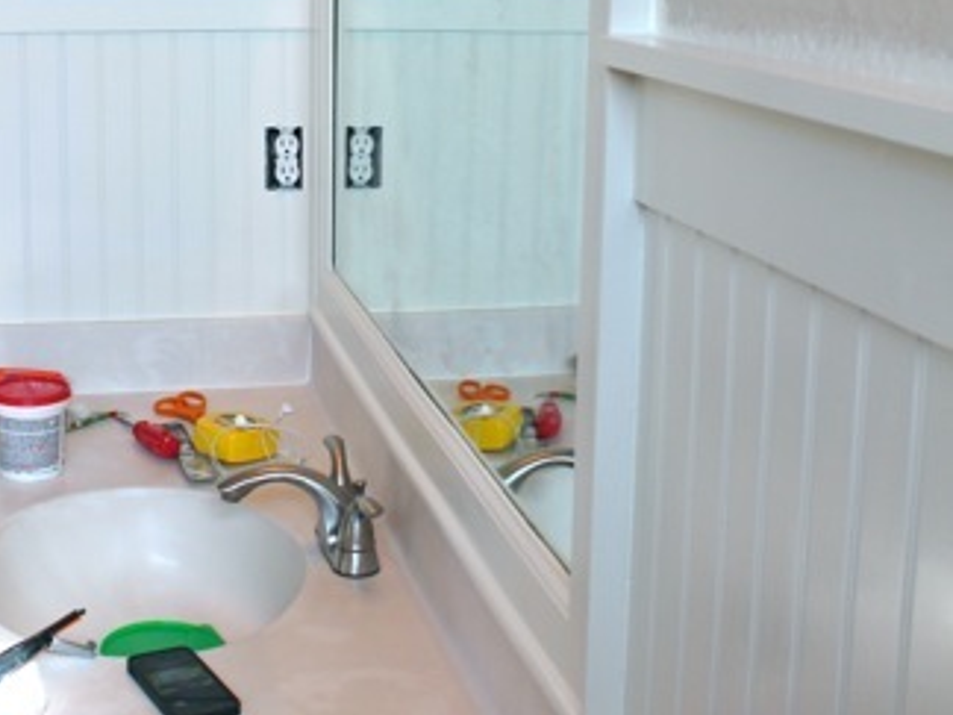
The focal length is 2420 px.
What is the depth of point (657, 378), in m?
1.75
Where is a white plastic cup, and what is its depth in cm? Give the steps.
Pixel: (27, 422)
Opposite edges: (22, 369), (36, 478)
Apparent size = sqrt((36 - 22)**2 + (478 - 369)**2) = 110 px
Real size ~ 11.6 cm
Distance = focal length * real size / apparent size = 2420 * 11.6 / 110 = 255.2 cm
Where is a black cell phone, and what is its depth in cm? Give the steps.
Pixel: (183, 687)
Opposite edges: (130, 657), (239, 713)
Apparent size = sqrt((239 - 130)**2 + (713 - 657)**2) = 123 px
Real size ~ 10.6 cm
Distance = focal length * real size / apparent size = 2420 * 10.6 / 123 = 208.6 cm
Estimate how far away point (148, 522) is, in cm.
254.1
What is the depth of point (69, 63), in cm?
281.4
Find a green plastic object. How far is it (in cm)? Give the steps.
Pixel: (160, 637)
Opposite edges: (101, 642), (219, 634)
Apparent size = sqrt((219 - 101)**2 + (642 - 634)**2) = 118 px
Real size ~ 11.4 cm
Distance = focal length * real size / apparent size = 2420 * 11.4 / 118 = 233.8 cm
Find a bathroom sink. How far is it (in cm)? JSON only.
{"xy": [139, 563], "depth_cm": 253.0}
